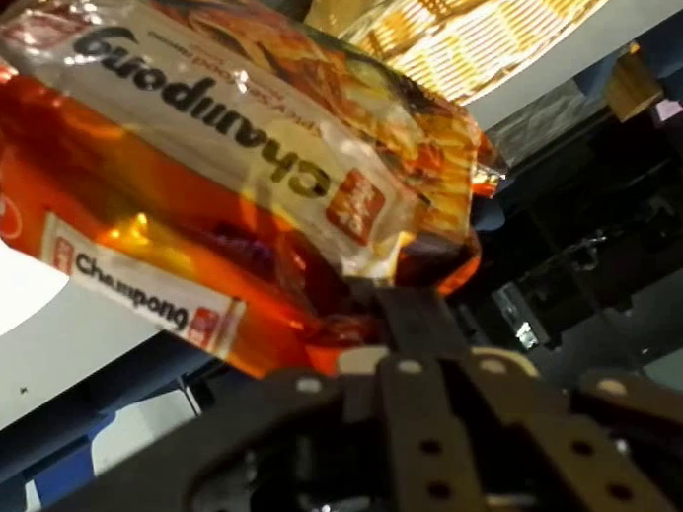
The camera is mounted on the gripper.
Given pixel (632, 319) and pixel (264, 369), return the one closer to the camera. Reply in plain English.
pixel (264, 369)
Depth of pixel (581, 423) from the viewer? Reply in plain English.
The camera is 10.7 cm from pixel (581, 423).
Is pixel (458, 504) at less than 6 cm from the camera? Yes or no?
No
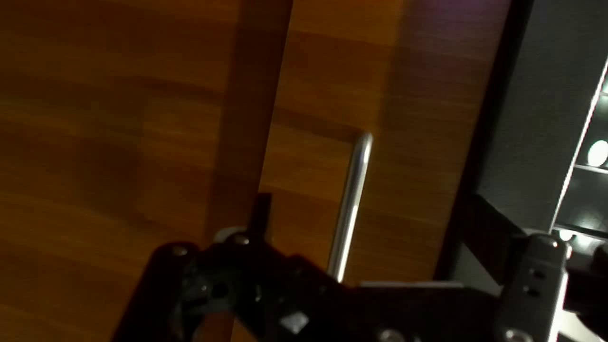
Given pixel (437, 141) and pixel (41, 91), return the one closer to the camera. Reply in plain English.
pixel (437, 141)
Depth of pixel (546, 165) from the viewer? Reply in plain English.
The camera is 17.3 cm from pixel (546, 165).
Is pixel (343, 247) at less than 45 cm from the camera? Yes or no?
Yes
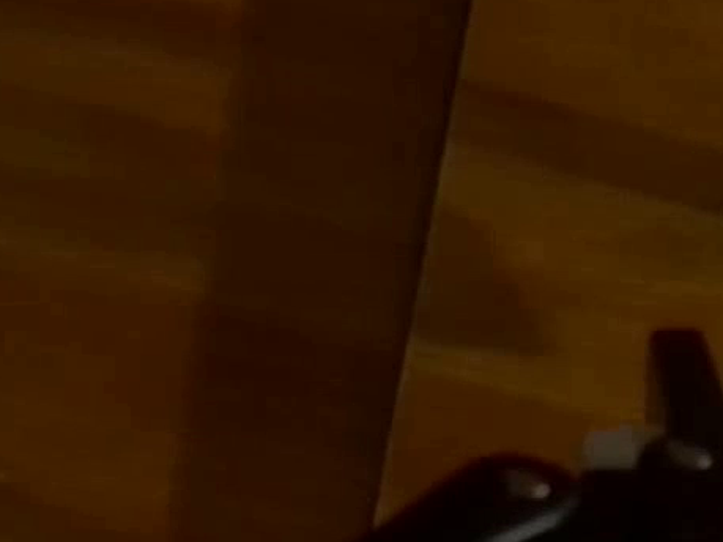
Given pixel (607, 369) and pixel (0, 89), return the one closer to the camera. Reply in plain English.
pixel (607, 369)
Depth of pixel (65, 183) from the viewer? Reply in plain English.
The camera is 20.9 cm from pixel (65, 183).
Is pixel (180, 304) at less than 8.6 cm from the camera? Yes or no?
No
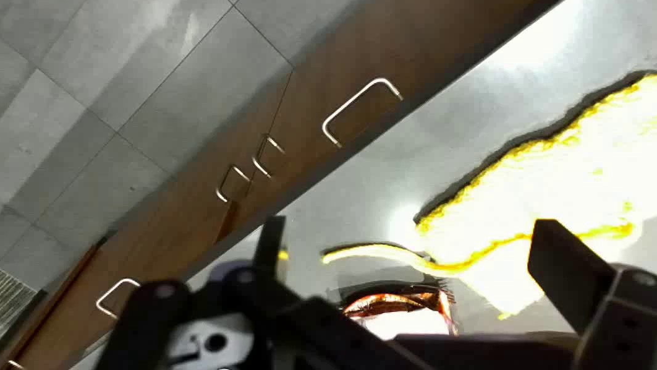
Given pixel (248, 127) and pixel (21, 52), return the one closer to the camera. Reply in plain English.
pixel (248, 127)
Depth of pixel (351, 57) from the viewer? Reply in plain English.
The camera is 86.1 cm from pixel (351, 57).
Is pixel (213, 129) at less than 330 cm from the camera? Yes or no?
Yes
